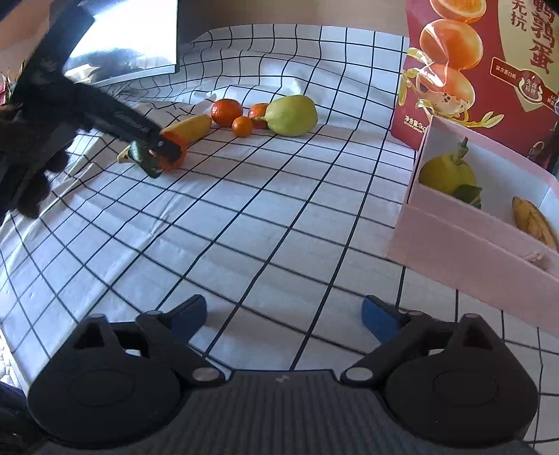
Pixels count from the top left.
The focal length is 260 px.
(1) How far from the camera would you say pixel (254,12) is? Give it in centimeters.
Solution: Its depth is about 36.0 centimeters.
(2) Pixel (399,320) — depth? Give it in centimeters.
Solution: I'd estimate 8.8 centimeters.
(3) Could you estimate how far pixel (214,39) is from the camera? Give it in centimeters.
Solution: 41.3 centimeters, roughly.
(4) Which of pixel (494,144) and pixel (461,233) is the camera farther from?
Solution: That's pixel (494,144).
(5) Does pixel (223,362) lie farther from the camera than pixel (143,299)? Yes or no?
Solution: No.
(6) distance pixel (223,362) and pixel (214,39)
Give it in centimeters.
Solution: Around 56.2 centimeters.
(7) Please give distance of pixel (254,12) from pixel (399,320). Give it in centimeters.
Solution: It's about 54.0 centimeters.
